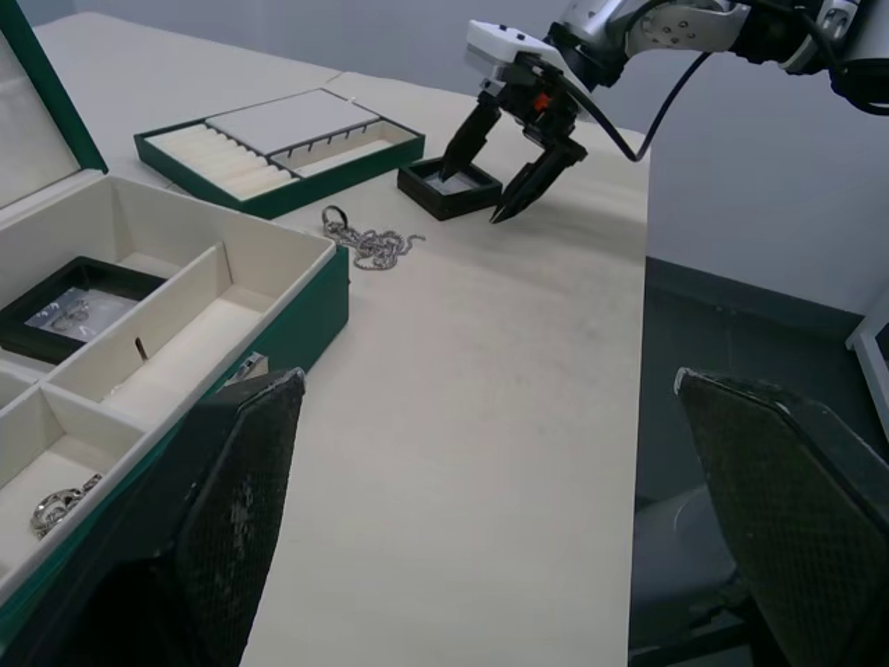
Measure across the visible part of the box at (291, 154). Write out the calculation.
Real size ≈ 21.5 cm
Edge pixels: (177, 183), (403, 126)
Size in pixels = √((403 − 177)² + (183 − 126)²) = 233 px
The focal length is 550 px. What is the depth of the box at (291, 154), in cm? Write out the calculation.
Depth = focal length × real size ÷ size in pixels = 550 × 21.5 ÷ 233 = 50.8 cm
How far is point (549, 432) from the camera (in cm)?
29.4
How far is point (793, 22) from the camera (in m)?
0.361
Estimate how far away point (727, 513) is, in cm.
8.7
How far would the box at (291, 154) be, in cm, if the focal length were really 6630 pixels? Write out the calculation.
Depth = focal length × real size ÷ size in pixels = 6630 × 21.5 ÷ 233 = 611.8 cm
